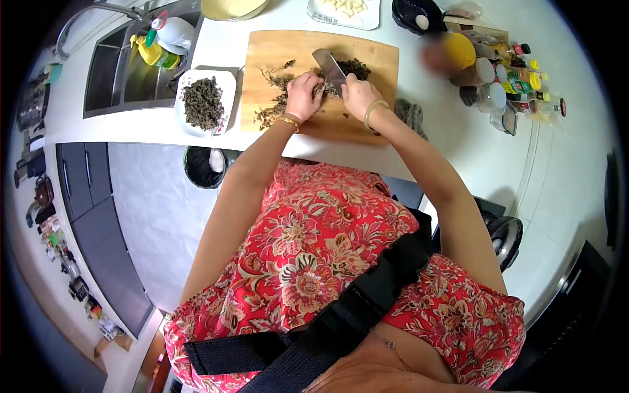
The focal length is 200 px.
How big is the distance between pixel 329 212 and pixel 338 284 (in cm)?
7.3

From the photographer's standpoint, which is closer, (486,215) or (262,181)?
(262,181)

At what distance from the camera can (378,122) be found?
0.319 m

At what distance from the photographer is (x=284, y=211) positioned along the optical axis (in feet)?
0.656

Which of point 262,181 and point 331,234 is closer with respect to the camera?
point 331,234

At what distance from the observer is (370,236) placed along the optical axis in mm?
178

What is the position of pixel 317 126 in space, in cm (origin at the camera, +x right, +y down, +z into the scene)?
(1.2, -18.3, 49.3)

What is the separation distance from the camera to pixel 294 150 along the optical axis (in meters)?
0.525

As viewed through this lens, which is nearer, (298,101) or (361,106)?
(361,106)

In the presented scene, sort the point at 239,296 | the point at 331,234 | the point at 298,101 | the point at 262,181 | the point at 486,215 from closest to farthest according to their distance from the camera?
the point at 239,296 < the point at 331,234 < the point at 262,181 < the point at 298,101 < the point at 486,215

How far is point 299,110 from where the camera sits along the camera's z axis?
16.22 inches

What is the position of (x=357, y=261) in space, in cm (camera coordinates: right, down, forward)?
(3.8, 5.4, 16.4)

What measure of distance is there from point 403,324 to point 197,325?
0.543 ft

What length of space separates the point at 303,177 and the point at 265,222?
237mm

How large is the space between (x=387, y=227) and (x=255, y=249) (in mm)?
122

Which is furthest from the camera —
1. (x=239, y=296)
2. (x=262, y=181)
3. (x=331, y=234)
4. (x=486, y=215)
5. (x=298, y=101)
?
(x=486, y=215)

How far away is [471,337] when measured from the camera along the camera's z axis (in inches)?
3.71

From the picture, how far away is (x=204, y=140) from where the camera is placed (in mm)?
488

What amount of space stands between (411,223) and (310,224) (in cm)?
10.8

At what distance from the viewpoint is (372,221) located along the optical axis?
187 millimetres

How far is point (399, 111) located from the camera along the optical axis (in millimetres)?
475

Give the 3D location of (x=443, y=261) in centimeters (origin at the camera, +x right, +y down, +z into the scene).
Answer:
(13.7, 6.6, 17.1)

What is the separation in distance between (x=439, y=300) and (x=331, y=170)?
12.96 inches
